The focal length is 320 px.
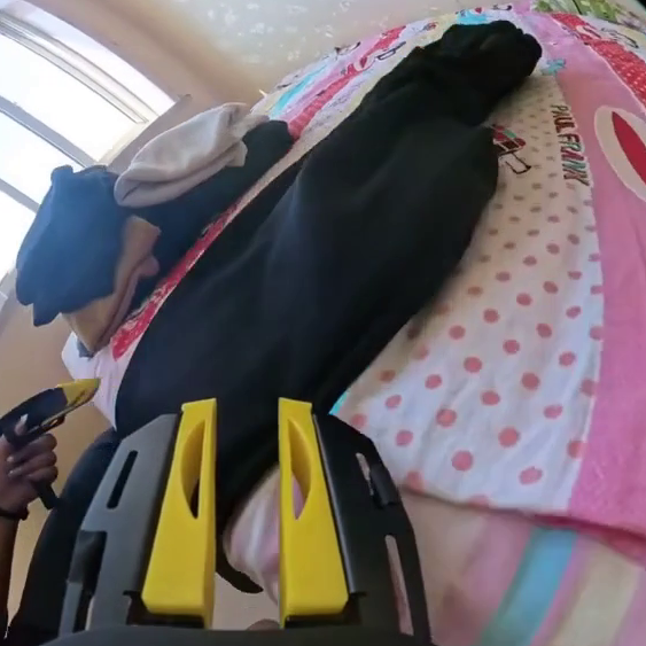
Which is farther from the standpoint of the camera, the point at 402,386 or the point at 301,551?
the point at 402,386

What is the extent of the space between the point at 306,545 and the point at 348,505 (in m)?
0.02

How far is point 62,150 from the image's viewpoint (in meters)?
1.09

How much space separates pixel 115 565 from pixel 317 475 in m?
0.06

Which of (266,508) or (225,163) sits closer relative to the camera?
(266,508)

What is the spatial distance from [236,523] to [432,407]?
117 millimetres

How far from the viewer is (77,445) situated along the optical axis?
1.07 meters

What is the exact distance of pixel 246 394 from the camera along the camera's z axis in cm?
17.8

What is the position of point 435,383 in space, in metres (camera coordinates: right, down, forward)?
(0.049, 0.024, 0.137)

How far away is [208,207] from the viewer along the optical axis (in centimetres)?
48.1

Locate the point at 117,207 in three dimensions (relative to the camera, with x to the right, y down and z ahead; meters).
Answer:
(-0.290, -0.195, 0.417)

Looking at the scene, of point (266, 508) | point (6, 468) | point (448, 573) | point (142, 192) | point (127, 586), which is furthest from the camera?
point (142, 192)

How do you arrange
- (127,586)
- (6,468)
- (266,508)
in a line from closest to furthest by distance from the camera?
(127,586), (266,508), (6,468)

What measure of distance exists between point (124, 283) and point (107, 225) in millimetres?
94

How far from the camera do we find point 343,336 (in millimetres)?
166

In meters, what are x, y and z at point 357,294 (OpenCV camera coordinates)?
(0.018, -0.015, 0.169)

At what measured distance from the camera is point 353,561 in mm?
58

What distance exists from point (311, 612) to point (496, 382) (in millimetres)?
111

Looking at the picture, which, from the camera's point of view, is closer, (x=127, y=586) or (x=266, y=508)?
(x=127, y=586)

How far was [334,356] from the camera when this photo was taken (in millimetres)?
164

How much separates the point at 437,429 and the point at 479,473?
2.5cm

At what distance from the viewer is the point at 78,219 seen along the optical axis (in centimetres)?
37.4

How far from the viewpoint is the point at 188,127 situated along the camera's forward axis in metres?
0.45
